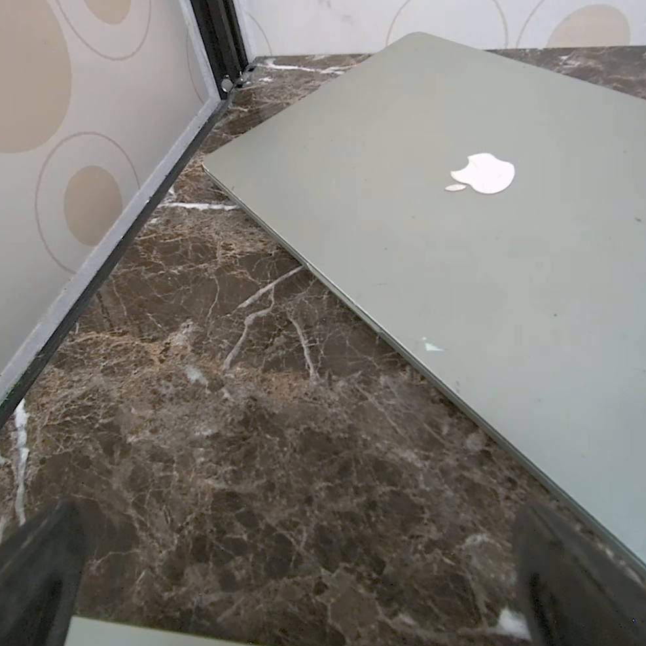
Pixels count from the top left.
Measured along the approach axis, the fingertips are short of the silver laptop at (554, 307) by 0.096 m.
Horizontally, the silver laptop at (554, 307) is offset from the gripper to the right.
